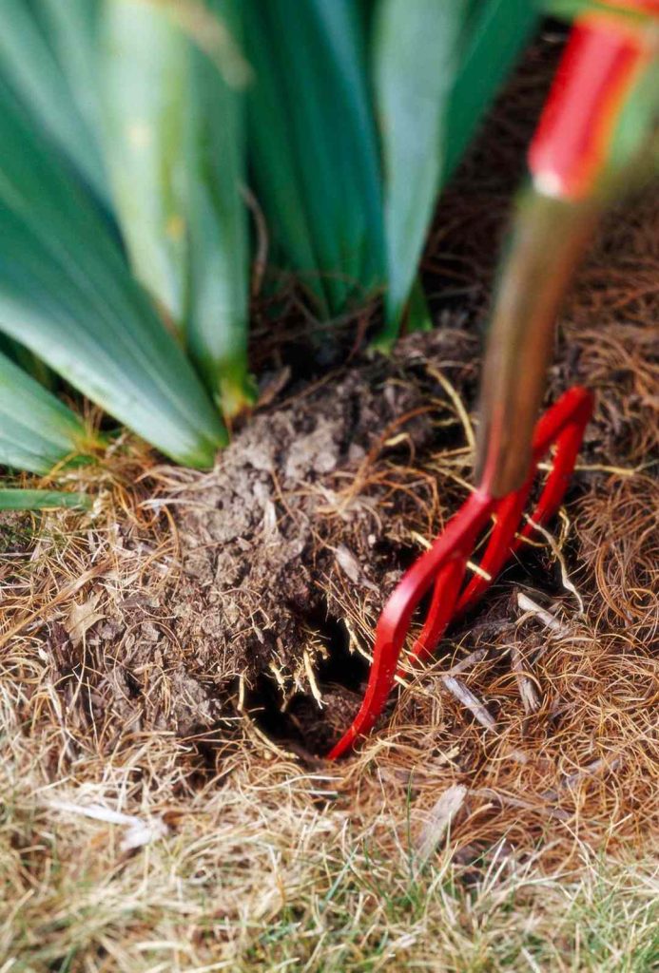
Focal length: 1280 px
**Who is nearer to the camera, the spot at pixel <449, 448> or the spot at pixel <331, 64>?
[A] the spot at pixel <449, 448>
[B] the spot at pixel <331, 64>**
B

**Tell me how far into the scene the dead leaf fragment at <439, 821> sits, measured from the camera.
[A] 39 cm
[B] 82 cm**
A

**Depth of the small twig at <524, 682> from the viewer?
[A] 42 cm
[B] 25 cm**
A

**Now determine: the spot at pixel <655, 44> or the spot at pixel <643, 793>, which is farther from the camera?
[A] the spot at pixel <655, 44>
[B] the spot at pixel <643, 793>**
B

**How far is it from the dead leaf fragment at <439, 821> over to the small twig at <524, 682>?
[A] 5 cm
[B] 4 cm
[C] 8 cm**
A

